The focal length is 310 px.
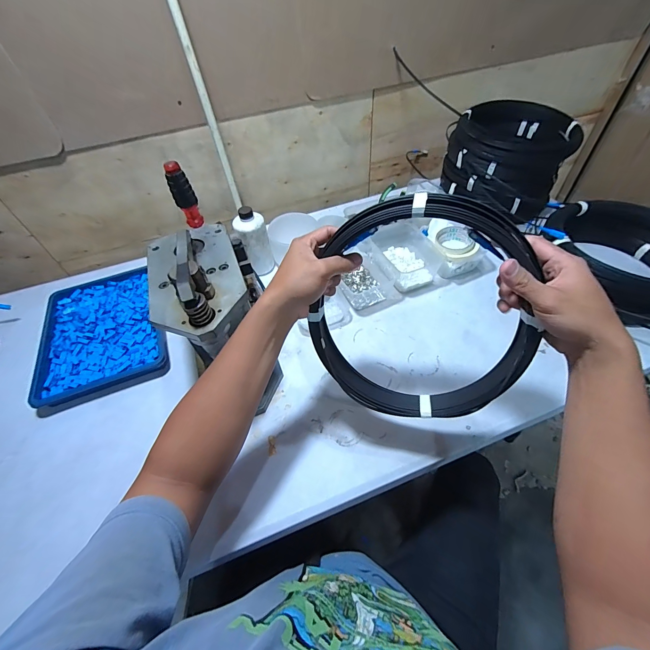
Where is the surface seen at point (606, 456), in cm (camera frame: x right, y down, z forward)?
(26.0, 12.1, 28.8)

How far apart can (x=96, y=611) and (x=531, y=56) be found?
4.949 feet

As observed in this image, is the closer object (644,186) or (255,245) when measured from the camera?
(255,245)

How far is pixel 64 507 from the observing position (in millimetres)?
476

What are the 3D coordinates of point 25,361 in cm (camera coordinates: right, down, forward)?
(-59.0, 7.3, 61.3)

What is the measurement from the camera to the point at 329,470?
484 millimetres

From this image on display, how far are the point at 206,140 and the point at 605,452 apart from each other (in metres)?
0.986

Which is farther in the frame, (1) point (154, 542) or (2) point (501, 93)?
(2) point (501, 93)

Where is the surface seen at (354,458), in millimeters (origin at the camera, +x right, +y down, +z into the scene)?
(47, 211, 491)

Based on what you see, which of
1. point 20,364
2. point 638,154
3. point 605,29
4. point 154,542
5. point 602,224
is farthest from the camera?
point 638,154

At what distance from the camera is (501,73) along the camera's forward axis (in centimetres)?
99.7

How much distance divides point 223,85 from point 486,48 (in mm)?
752

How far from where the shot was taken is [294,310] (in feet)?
1.235

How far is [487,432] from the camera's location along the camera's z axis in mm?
498

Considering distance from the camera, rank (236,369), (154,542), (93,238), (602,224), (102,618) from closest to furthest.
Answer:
(102,618), (154,542), (236,369), (602,224), (93,238)

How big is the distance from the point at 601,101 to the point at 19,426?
1949 mm

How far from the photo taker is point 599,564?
268 millimetres

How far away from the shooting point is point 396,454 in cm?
49.2

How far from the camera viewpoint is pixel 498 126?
2.794 feet

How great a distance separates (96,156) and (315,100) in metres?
0.566

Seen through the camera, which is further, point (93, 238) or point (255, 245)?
point (93, 238)

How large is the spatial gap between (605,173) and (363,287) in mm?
1263

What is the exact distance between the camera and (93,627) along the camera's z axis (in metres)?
0.204
